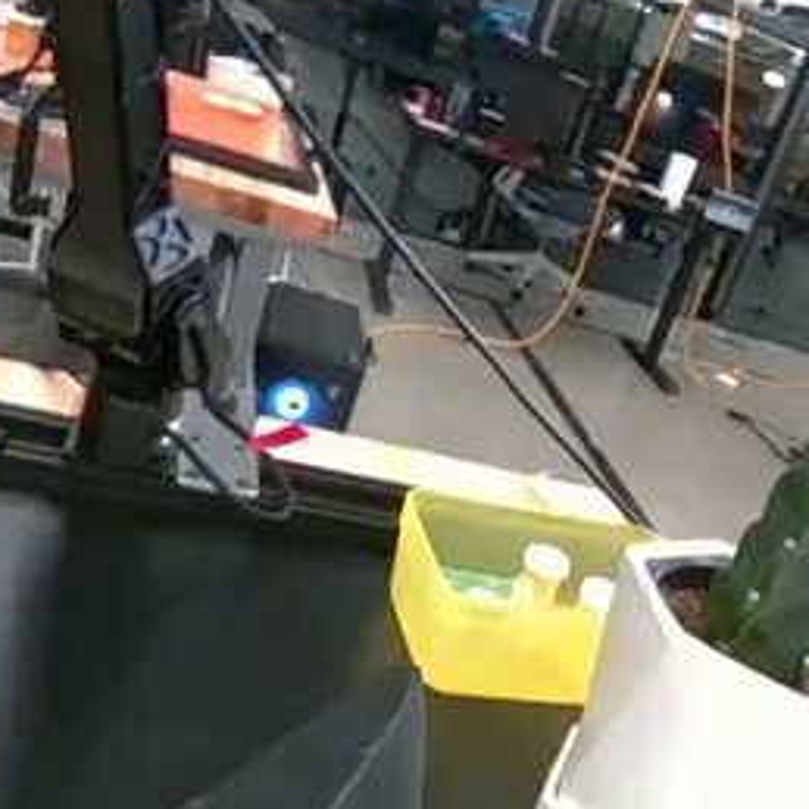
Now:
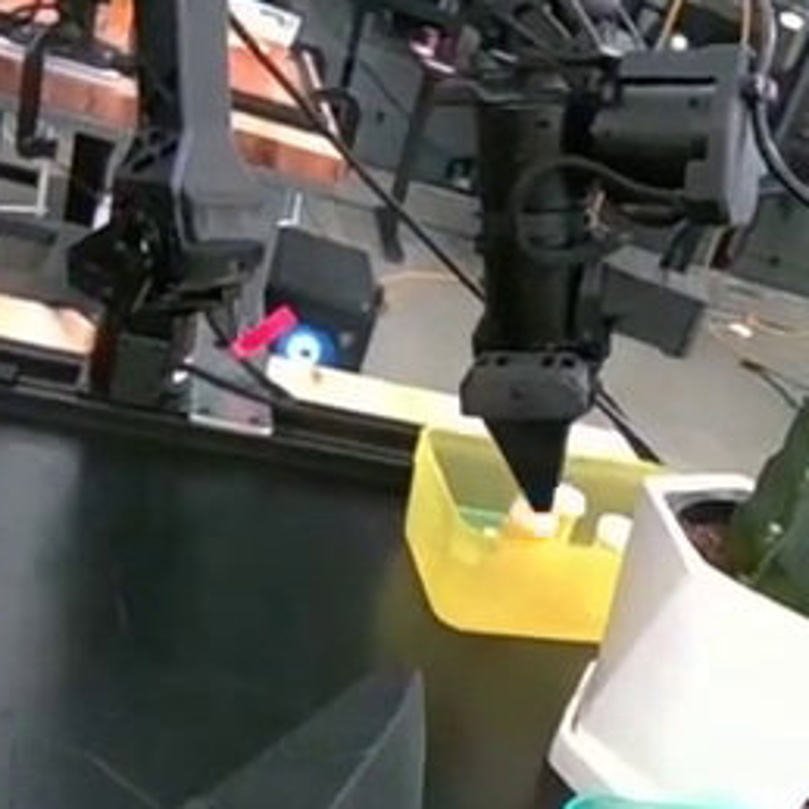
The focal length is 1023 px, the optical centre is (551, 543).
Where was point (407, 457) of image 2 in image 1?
[393, 519]
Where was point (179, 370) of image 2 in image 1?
[166, 433]
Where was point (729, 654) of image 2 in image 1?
[709, 722]
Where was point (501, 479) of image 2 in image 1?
[485, 541]
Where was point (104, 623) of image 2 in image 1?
[88, 689]
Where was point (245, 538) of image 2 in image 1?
[230, 601]
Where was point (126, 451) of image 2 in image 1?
[112, 514]
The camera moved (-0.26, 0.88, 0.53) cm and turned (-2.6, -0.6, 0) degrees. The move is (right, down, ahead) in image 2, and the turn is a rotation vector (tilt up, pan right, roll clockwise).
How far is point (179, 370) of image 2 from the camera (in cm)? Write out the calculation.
Match in image 1: (166, 433)
Lens distortion: small
With the camera's turn undone = (166, 433) rotated by (2.6, 0.6, 0) degrees = (176, 386)
Shift in y = 386 − 370 = 16 px
Pixels from centre = 386 − 543 = -157 px
Depth = (focal length × move down − pixels from centre × move ahead) ÷ shift = (1023 × 0.88 − (-157) × 0.53) ÷ 16 = (900.24 − (-83.21)) ÷ 16 = 983.45 ÷ 16 = 61.5 cm
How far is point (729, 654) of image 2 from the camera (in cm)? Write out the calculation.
Match in image 1: (709, 722)
Lens distortion: small
With the camera's turn undone = (709, 722) rotated by (2.6, 0.6, 0) degrees = (719, 675)
Shift in y = 675 − 654 = 21 px
Pixels from centre = 675 − 543 = 132 px
Depth = (focal length × move down − pixels from centre × move ahead) ÷ shift = (1023 × 0.88 − 132 × 0.53) ÷ 21 = (900.24 − 69.96) ÷ 21 = 830.28 ÷ 21 = 39.5 cm
